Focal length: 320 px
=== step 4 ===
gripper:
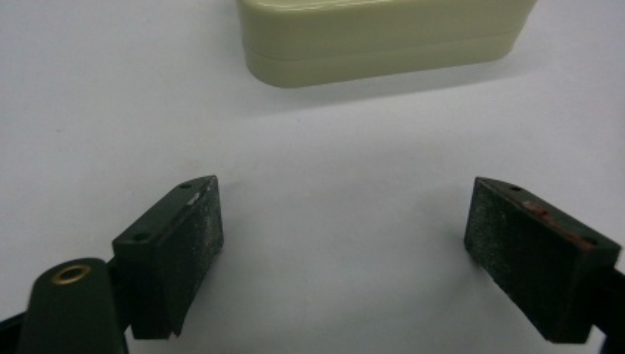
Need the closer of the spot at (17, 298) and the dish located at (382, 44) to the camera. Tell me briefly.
The spot at (17, 298), it seems.
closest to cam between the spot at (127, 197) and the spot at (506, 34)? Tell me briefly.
It's the spot at (127, 197).
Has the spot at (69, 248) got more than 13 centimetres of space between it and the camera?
no
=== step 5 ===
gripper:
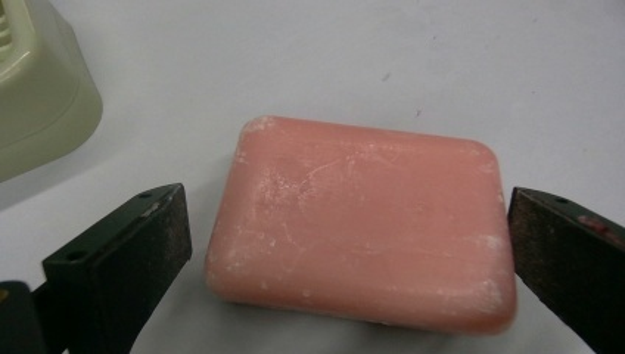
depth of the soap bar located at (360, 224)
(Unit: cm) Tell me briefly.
The depth is 7.8 centimetres.
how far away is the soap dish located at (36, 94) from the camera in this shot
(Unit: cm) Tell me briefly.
Maybe 10.1 centimetres.
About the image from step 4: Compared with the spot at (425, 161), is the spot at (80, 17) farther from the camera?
yes
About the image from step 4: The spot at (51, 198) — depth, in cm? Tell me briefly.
The depth is 10.9 centimetres.
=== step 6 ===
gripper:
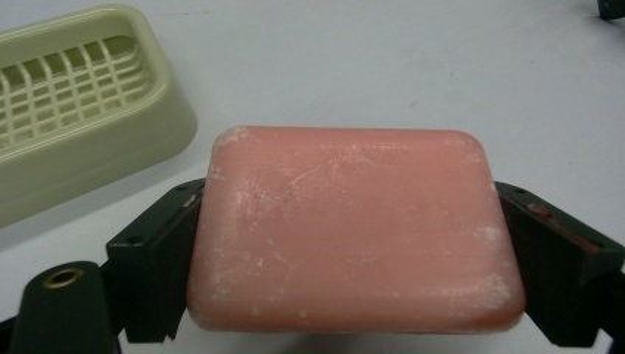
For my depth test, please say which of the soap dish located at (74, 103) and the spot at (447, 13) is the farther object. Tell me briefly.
the spot at (447, 13)
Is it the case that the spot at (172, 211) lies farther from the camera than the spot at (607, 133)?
no
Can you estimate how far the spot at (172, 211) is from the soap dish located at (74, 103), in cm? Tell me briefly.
It comes to 13.1 centimetres.
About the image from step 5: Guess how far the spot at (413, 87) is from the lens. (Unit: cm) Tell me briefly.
That's 13.6 centimetres.
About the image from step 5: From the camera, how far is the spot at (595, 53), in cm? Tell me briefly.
It's roughly 14.7 centimetres from the lens.
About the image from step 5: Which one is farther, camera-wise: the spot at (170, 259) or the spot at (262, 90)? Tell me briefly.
I think the spot at (262, 90).
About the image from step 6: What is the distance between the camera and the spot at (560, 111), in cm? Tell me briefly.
Looks like 17.6 centimetres.
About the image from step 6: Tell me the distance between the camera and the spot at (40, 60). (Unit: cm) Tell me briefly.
The camera is 16.4 centimetres from the spot at (40, 60).
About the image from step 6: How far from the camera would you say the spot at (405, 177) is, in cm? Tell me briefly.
Depth: 7.0 centimetres.
